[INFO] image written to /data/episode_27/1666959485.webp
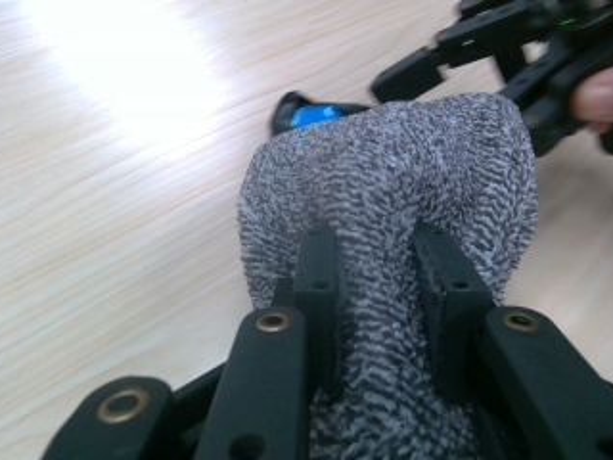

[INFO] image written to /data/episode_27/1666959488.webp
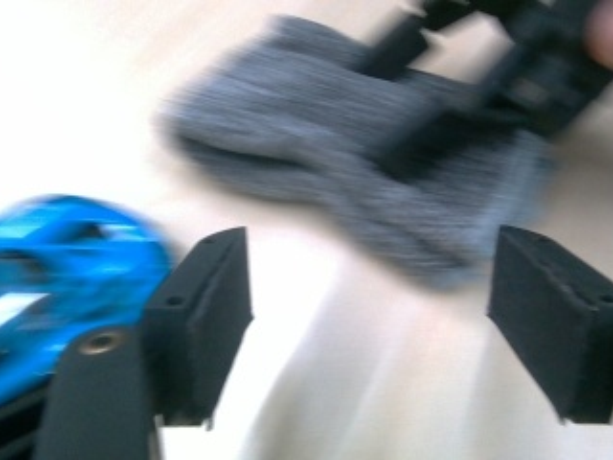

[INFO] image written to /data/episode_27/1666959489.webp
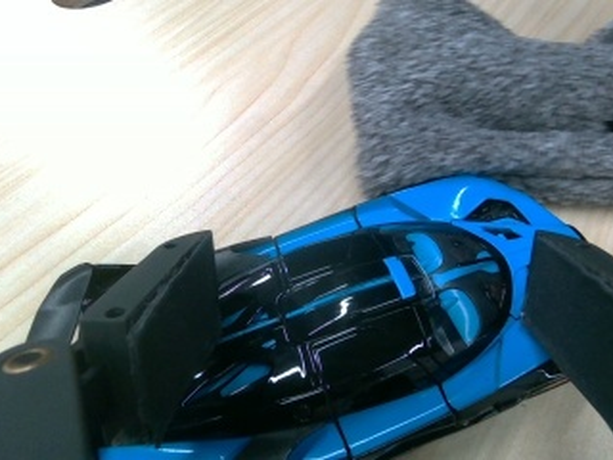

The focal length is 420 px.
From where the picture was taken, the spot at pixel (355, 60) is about 15.7 centimeters away.
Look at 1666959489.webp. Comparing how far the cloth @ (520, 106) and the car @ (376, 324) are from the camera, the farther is the cloth.
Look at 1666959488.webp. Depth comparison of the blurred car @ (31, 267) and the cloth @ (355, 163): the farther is the cloth.
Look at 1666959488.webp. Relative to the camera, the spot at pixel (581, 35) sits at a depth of 11.6 centimeters.
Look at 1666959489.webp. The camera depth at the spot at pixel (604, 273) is 6.7 centimeters.
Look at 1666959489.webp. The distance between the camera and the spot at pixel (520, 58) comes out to 13.3 centimeters.
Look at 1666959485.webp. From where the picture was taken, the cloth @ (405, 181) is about 9.4 centimeters away.
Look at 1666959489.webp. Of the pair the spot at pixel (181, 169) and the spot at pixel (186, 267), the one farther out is the spot at pixel (181, 169).
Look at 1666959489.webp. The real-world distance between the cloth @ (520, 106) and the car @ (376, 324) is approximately 9.0 centimeters.
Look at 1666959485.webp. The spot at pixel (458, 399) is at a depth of 7.4 centimeters.
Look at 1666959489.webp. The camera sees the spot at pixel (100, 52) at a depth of 22.5 centimeters.
